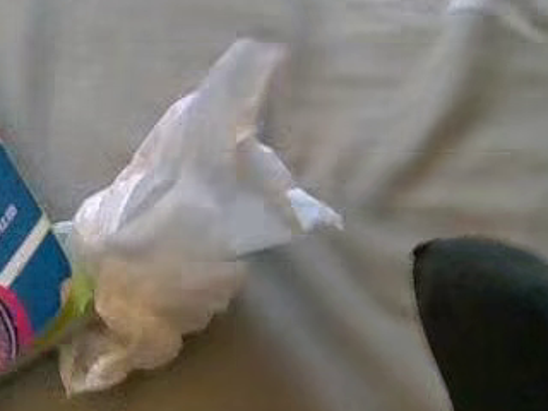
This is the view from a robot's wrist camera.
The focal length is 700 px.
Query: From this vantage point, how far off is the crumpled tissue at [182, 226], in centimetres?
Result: 17.0 cm
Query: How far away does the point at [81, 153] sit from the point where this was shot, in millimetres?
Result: 219 mm
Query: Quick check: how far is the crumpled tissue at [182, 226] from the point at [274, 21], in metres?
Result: 0.118 m
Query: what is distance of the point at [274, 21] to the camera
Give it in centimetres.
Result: 26.0 cm
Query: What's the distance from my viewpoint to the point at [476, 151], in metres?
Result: 0.239 m
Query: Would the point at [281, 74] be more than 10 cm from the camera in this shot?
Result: yes
